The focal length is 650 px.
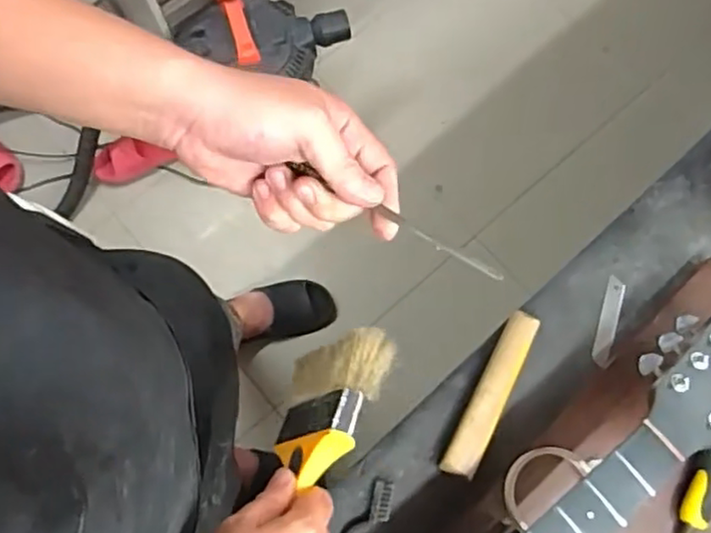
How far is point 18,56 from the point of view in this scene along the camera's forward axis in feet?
1.24

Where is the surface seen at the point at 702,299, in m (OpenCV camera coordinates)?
(0.365, 0.035, 0.671)

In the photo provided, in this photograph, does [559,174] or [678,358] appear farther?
[559,174]

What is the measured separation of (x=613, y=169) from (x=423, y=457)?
125.7 centimetres

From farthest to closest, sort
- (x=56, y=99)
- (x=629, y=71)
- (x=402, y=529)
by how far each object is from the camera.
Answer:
(x=629, y=71) → (x=402, y=529) → (x=56, y=99)

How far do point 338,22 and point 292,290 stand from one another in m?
0.57

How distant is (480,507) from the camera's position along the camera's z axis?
0.63 m

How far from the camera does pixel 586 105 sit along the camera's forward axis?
64.25 inches

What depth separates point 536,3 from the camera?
1.73 m

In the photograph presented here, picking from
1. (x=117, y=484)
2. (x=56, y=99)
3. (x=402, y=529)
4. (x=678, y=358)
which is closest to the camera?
(x=117, y=484)

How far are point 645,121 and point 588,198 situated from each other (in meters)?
0.24

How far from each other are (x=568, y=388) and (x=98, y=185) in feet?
4.12

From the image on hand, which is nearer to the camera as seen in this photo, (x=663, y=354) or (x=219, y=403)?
(x=663, y=354)

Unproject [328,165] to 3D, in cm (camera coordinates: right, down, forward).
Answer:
(-1.6, -6.2, 40.0)

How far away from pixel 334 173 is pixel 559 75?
4.695ft

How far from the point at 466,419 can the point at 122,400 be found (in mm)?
386

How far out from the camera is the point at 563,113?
1.62 meters

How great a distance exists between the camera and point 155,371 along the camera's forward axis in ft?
1.27

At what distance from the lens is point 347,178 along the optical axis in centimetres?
40.8

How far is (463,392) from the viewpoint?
66.6 cm

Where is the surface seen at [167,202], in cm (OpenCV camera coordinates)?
(-44.4, -15.1, 156.1)

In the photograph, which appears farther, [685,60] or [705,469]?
[685,60]

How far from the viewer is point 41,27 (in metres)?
0.38
